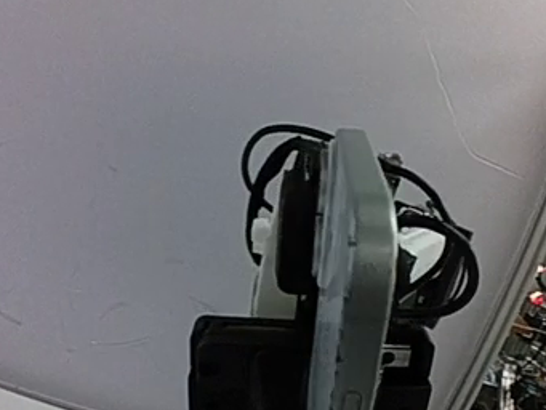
Measured from the camera, point column 297, row 277 is 18.7cm away.
Measured from the camera, point column 389, row 409 is 21.5cm away.
Measured from the camera, point column 44, row 152 is 72.4cm away.
Measured from the camera, point column 498, row 372 is 259.9cm away.
Measured from the camera, point column 341, row 23 is 70.3cm away.
Measured from the camera, point column 505, row 407 is 245.4cm away.
